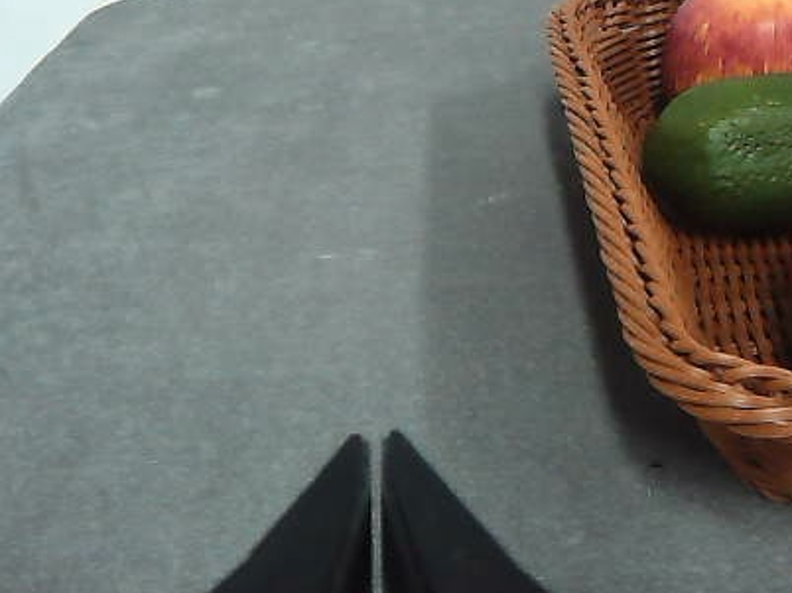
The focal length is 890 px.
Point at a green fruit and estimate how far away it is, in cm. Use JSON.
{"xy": [741, 154], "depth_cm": 30.8}
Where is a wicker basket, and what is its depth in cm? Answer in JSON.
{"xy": [605, 28], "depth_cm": 42.4}
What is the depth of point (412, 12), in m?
0.623
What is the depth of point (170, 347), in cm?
33.2
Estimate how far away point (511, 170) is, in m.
0.416
